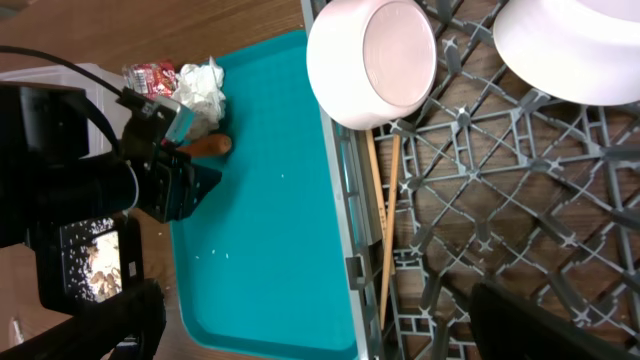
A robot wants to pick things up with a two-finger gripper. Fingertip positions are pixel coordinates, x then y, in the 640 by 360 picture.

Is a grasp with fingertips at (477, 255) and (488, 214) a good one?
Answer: No

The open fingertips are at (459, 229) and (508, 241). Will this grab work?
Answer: Yes

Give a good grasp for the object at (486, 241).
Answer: [[463, 234], [503, 237]]

